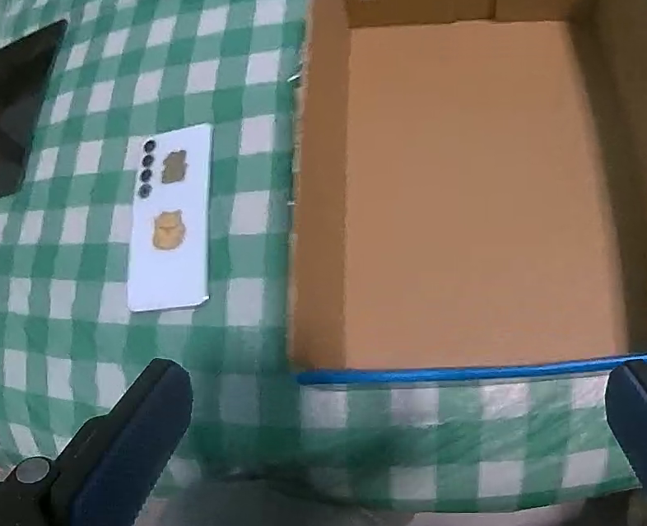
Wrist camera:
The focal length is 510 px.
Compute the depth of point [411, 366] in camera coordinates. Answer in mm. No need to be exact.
Estimated at 331 millimeters.
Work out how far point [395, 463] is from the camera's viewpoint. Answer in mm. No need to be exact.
The depth is 322 millimeters.
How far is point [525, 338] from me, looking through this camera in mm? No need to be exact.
Approximately 319 millimeters.
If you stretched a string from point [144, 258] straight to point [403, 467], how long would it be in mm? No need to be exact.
I'd say 256 millimeters.
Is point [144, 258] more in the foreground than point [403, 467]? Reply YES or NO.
NO
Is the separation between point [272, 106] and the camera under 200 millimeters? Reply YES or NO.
NO
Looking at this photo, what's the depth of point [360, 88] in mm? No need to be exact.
Maybe 394 millimeters.
